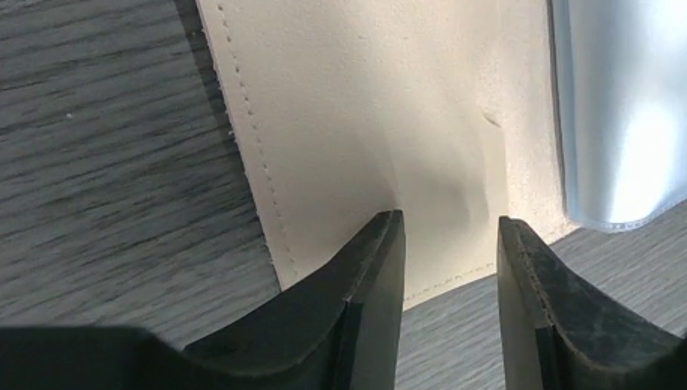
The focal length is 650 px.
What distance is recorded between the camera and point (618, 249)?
0.191m

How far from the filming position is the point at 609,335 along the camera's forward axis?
0.075 metres

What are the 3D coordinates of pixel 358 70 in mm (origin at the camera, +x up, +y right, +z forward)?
(26, 3, 135)

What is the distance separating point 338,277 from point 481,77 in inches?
2.56

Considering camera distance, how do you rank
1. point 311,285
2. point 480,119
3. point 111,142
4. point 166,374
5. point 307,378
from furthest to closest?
point 480,119
point 111,142
point 311,285
point 307,378
point 166,374

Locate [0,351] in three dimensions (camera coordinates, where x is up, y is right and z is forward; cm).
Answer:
(-0.8, -1.7, 3.8)

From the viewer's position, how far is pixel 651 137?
0.155 meters

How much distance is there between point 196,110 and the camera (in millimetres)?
129

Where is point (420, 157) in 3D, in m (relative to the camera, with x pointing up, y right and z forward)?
(0.009, 0.018, 0.148)

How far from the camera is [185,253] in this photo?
0.140 m

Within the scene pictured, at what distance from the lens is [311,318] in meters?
0.089

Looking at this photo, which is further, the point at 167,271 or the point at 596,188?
the point at 596,188

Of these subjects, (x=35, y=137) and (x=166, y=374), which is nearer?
(x=166, y=374)

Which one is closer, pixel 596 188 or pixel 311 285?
pixel 311 285

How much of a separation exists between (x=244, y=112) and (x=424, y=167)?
0.044 meters

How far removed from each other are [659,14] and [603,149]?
3.6 centimetres

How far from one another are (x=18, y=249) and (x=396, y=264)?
0.068 metres

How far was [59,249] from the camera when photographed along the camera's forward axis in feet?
0.427

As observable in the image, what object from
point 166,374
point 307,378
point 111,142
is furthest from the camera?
point 111,142

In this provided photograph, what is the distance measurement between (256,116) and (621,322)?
0.262 ft

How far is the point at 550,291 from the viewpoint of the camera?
0.093 m

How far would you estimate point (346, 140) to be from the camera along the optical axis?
0.460ft

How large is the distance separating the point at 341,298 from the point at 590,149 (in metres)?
0.092
